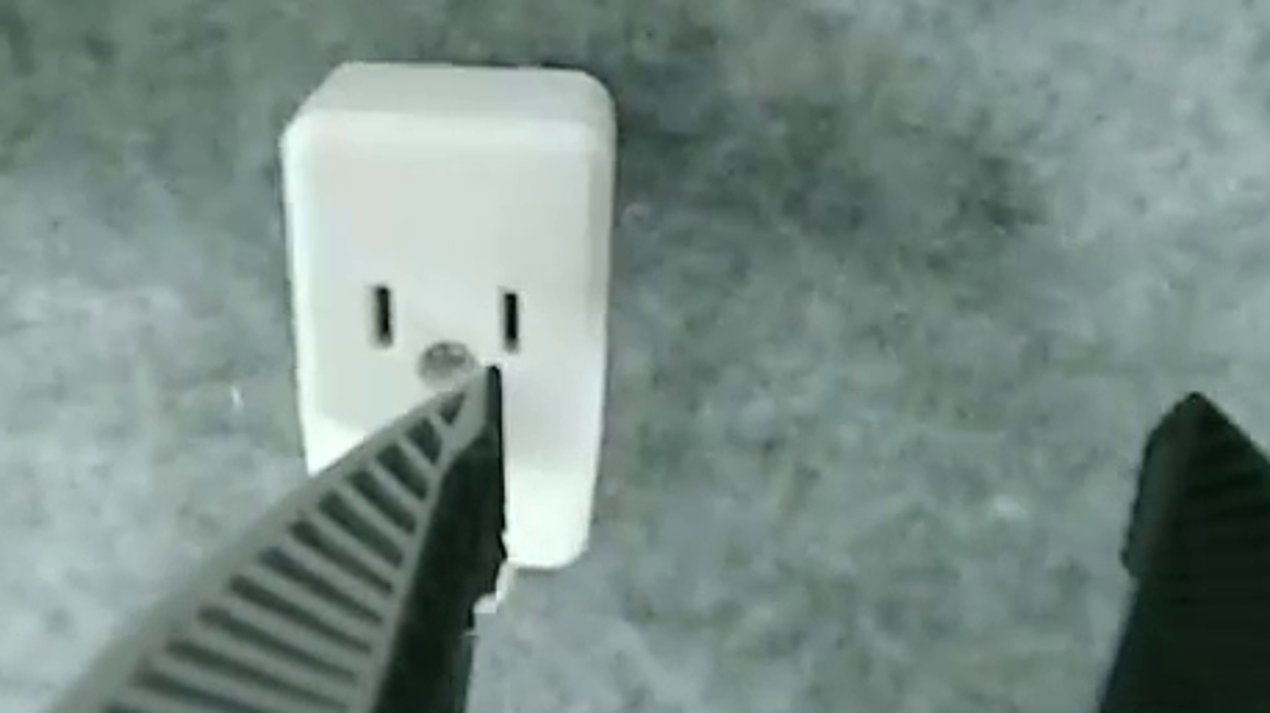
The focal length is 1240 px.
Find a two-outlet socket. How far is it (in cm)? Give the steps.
Position in the image: (447, 190)
Opposite edges: (291, 308), (604, 320)
Size in pixels = √((604 − 291)² + (320 − 308)²) = 313 px
True size ≈ 3.2 cm
Depth = focal length × true size / size in pixels = 1240 × 3.2 / 313 = 12.7 cm
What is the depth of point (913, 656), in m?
0.155
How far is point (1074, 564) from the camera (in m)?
0.148
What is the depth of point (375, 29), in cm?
12.2
